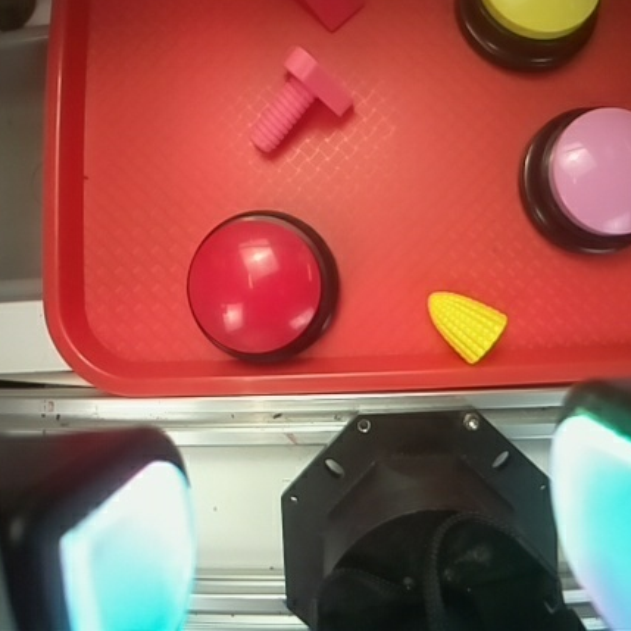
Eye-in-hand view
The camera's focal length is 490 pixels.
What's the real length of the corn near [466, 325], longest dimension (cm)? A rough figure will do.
around 4 cm
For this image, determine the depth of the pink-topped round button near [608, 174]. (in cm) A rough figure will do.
27 cm, roughly.
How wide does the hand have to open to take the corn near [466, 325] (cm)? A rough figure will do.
Roughly 3 cm.
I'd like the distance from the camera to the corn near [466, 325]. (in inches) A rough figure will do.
Close to 11 in.
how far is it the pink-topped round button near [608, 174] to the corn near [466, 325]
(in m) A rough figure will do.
Best guess: 0.12 m.
